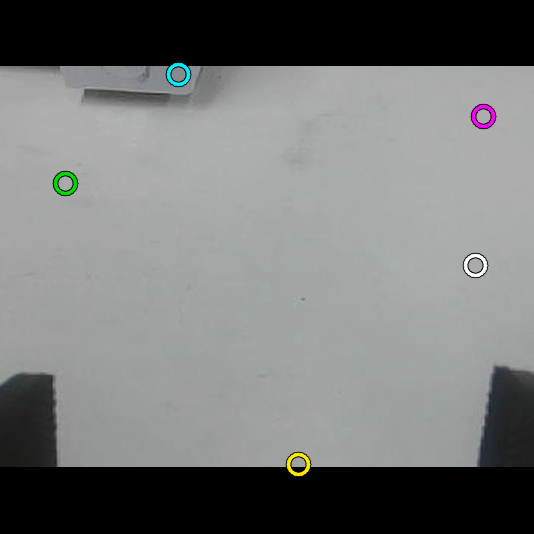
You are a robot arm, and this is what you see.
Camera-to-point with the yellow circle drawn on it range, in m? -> 0.374 m.
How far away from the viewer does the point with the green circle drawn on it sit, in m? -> 0.494 m.
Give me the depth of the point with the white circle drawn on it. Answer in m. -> 0.445 m.
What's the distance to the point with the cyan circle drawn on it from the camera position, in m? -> 0.504 m.
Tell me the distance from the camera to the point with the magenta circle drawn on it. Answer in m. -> 0.522 m.
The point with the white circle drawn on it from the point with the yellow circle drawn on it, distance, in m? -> 0.162 m.
